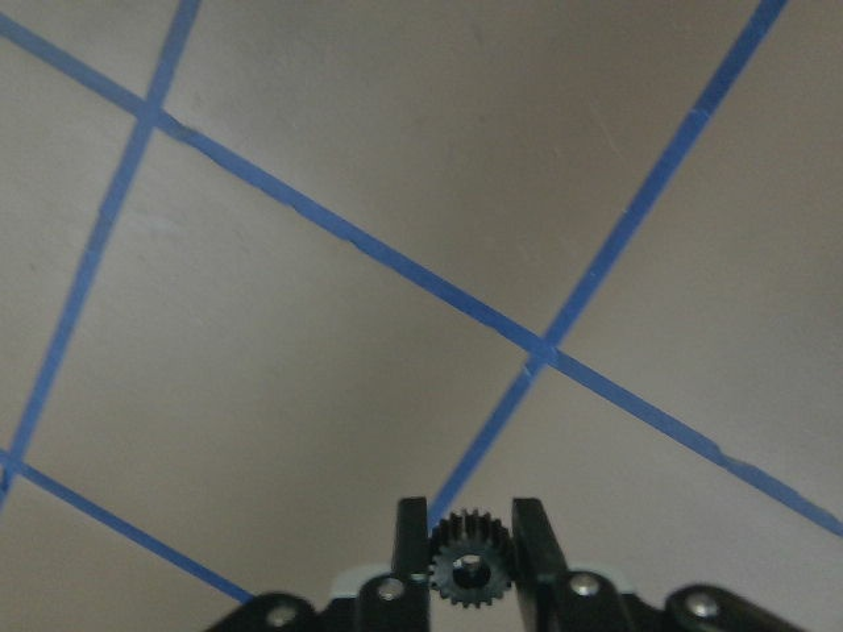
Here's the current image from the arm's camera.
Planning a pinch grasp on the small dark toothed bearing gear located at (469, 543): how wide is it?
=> The small dark toothed bearing gear located at (469, 543): about 1.7 cm.
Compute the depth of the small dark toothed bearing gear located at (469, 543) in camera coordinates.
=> Looks like 13.6 cm.
